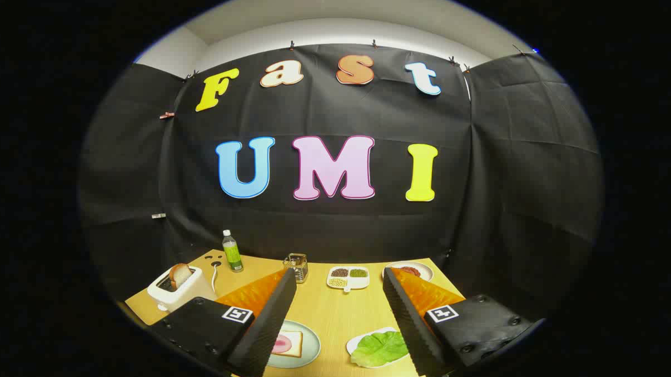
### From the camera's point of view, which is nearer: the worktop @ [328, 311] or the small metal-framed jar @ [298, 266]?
The worktop

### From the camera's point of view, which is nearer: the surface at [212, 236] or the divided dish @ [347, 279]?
The divided dish @ [347, 279]

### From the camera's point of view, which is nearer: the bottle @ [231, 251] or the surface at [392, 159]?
The bottle @ [231, 251]

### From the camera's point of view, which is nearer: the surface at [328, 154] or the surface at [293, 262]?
The surface at [293, 262]

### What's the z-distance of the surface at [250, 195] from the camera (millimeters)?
827 mm

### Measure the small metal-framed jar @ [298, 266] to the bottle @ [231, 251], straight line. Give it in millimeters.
302 mm

